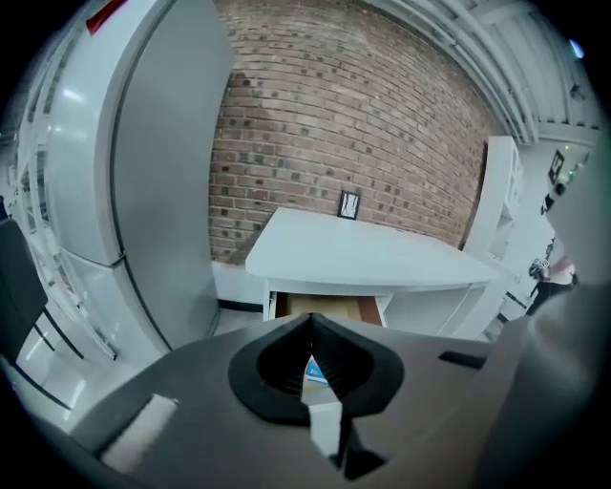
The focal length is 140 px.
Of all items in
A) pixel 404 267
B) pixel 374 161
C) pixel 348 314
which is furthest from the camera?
pixel 374 161

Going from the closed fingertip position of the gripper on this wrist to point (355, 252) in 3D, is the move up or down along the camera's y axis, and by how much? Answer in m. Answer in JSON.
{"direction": "up", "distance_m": 0.030}

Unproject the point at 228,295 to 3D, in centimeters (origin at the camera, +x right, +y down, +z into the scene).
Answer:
(-55.0, 36.6, 89.9)

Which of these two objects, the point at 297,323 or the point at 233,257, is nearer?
the point at 297,323

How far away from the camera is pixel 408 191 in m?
0.804

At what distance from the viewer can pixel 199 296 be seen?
0.605m

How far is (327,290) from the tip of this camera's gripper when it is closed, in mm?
186

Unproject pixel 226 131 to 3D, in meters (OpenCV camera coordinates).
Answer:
(-0.405, -0.559, 0.559)

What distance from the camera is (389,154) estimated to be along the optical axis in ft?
2.303

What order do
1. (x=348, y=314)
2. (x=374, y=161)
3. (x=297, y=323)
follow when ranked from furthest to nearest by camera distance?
(x=374, y=161) → (x=348, y=314) → (x=297, y=323)

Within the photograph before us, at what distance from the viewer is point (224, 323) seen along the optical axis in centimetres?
81.8

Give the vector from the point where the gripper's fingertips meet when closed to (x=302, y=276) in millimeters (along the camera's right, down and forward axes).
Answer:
(-16, -4, 101)

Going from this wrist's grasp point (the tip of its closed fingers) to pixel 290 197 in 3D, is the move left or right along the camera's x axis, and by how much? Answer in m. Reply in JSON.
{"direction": "left", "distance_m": 0.098}

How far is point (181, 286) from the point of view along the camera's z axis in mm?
459

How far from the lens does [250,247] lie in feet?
2.673

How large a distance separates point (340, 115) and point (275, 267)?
82.8cm

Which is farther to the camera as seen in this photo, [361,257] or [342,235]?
[342,235]

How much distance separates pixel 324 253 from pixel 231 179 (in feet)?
2.159

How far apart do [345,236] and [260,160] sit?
561mm

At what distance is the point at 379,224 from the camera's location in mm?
858

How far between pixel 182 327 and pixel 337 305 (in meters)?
0.638

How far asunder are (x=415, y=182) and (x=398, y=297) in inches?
29.46

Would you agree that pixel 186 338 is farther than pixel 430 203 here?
No

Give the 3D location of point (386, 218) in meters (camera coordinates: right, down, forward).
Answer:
(0.502, -0.160, 0.856)

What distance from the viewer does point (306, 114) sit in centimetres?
58.0

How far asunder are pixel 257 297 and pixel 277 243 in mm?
799

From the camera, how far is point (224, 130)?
55.5 cm
